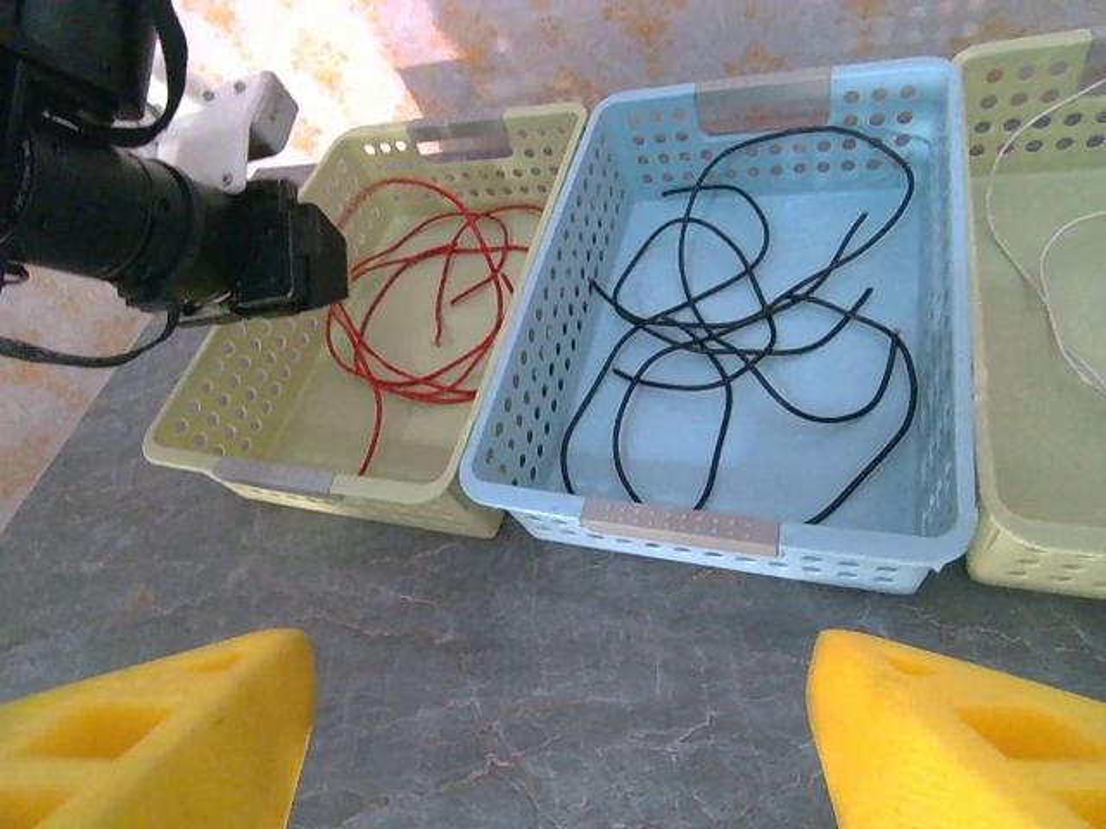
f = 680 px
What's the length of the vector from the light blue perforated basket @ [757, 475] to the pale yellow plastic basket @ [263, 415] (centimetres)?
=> Looks like 32.5 centimetres.
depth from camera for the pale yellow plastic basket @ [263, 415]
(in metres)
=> It's 0.460 metres away.
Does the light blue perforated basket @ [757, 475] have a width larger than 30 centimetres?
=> no
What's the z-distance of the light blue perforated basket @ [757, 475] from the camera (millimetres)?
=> I'd estimate 355 millimetres.
